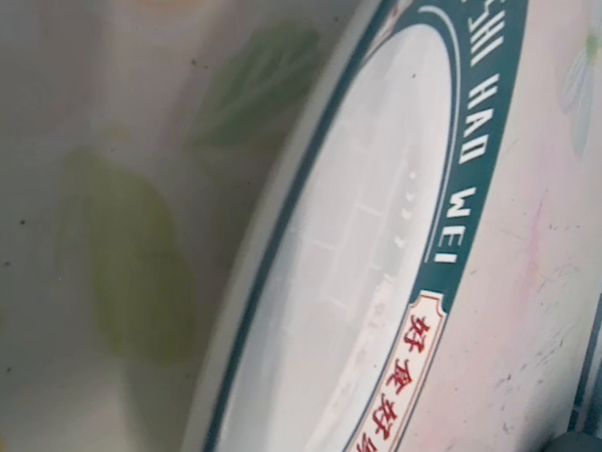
How far from the camera would you say the spot at pixel (x=415, y=134) is, in millimeters?
181
Less than 100 mm from the camera: is that where the spot at pixel (x=362, y=402) is?
no
What's the distance between the spot at pixel (x=499, y=259) and the spot at pixel (x=415, y=134), in millimeters?
157
I want to know how far the spot at pixel (x=499, y=259) is from the camera. In millimeters, please.
319
Say which is nearer to the lens: the spot at pixel (x=243, y=56) or the spot at pixel (x=583, y=383).
spot at pixel (x=243, y=56)
What's the depth to the spot at pixel (x=146, y=264), in millimeters?
111
Estimate the real-world distance between the spot at pixel (x=362, y=402) and the spot at pixel (x=583, y=383). In millimeters, please.
520
